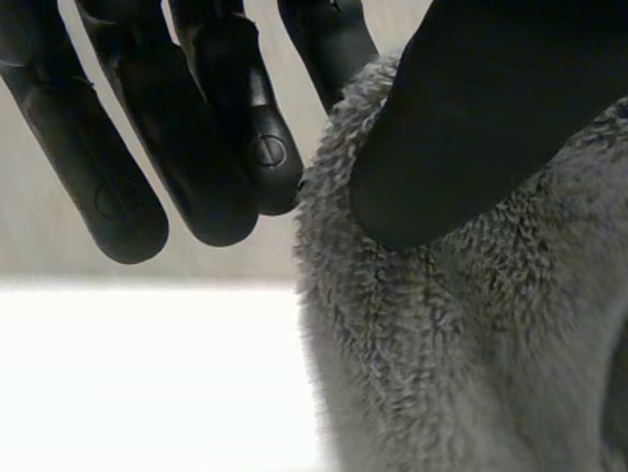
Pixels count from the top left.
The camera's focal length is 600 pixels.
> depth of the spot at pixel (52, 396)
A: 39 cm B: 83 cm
A
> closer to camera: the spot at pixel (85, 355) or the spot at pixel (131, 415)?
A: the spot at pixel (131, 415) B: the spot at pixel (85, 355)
A
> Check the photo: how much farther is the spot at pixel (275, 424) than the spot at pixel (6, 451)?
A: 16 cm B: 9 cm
B
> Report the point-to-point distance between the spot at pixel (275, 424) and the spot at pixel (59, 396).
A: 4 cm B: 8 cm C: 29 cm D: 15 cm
D
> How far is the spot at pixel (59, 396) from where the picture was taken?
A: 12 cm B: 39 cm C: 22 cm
B
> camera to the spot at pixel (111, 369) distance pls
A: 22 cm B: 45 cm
B
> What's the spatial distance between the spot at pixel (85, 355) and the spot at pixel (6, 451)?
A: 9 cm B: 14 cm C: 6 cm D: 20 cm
B
